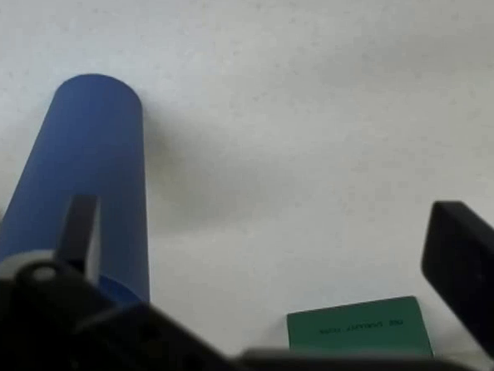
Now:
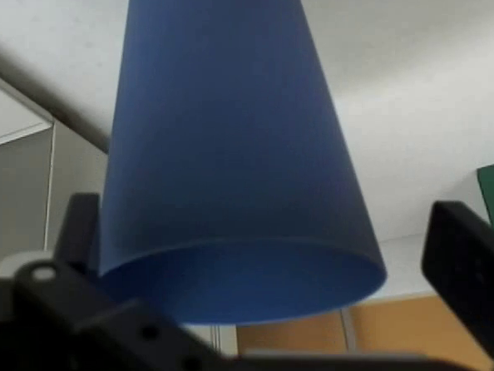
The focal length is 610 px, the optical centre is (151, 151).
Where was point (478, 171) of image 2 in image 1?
[288, 316]
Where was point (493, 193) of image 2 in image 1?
[296, 333]
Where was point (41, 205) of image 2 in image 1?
out of view
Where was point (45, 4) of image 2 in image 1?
out of view
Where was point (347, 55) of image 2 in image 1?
[187, 201]
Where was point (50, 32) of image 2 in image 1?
out of view
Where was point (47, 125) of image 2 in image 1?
out of view
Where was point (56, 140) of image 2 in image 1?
out of view
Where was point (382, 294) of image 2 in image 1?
out of view
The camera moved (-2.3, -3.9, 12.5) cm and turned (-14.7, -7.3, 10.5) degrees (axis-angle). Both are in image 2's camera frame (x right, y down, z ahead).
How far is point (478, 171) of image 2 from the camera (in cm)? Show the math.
Match in image 1: (288, 316)
Lens distortion: small
With the camera's turn undone = (288, 316) rotated by (14.7, 7.3, -10.5) degrees = (381, 125)
Disparity in x = 381 - 478 = -97 px
Pixels from centre = 381 - 151 = 230 px
Depth = (focal length * move right - pixels from centre * move ahead) / disparity = (610 * (-2.3) - 230 * 12.5) / (-97) = (-1403 - 2875) / (-97) = -4278 / (-97) = 44.1 cm
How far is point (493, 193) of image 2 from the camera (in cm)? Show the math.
Match in image 1: (296, 333)
Lens distortion: small
With the camera's turn undone = (296, 333) rotated by (14.7, 7.3, -10.5) degrees = (391, 140)
Disparity in x = 391 - 493 = -102 px
Pixels from centre = 391 - 151 = 240 px
Depth = (focal length * move right - pixels from centre * move ahead) / disparity = (610 * (-2.3) - 240 * 12.5) / (-102) = (-1403 - 3000) / (-102) = -4403 / (-102) = 43.2 cm
